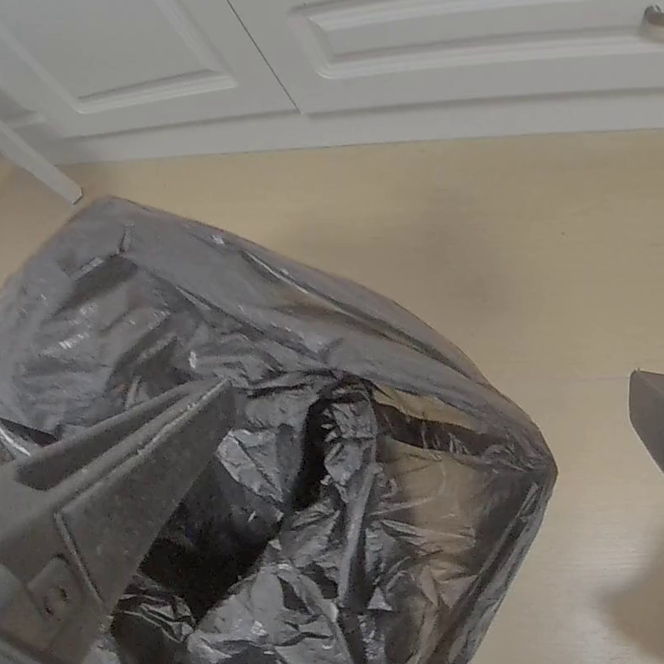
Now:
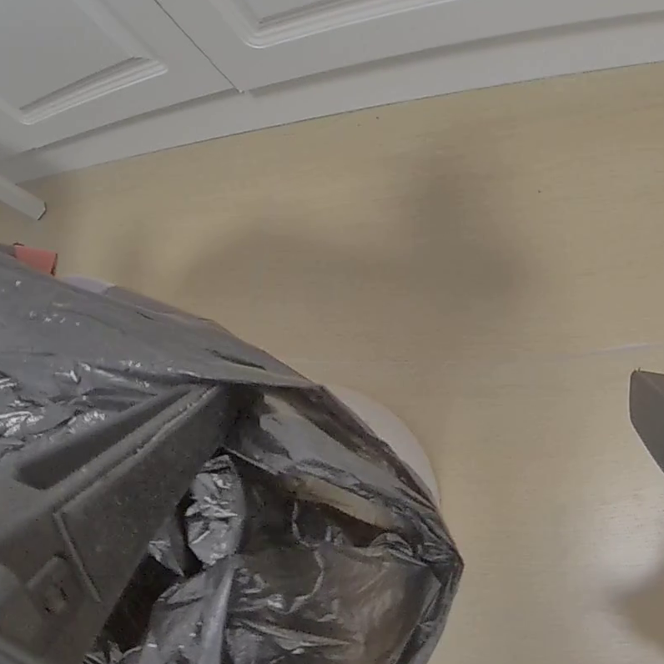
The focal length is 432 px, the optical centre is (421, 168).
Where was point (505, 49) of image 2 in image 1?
[544, 105]
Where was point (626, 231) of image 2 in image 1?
[634, 275]
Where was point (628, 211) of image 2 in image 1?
[638, 258]
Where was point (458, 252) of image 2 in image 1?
[486, 279]
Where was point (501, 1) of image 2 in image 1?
[548, 65]
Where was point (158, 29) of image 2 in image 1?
[236, 48]
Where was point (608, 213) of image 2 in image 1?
[620, 258]
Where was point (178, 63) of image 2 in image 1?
[248, 80]
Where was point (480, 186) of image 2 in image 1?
[509, 223]
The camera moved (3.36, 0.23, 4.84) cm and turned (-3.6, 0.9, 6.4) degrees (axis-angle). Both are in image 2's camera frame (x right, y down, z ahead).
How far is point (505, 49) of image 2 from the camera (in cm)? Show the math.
Match in image 1: (544, 105)
Lens distortion: small
With the camera's turn undone = (544, 105) rotated by (3.6, -0.9, -6.4) degrees = (529, 64)
Disparity in x = 529 - 505 = 24 px
Pixels from centre = 529 - 421 = 108 px
Depth = (focal length * move right - pixels from centre * move ahead) / disparity = (432 * 3.36 - 108 * 4.84) / 24 = (1451.52 - 522.72) / 24 = 928.8 / 24 = 38.7 cm
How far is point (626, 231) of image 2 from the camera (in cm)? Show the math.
Match in image 1: (634, 275)
Lens distortion: too large to triangulate
Estimated depth ≈ 32.3 cm
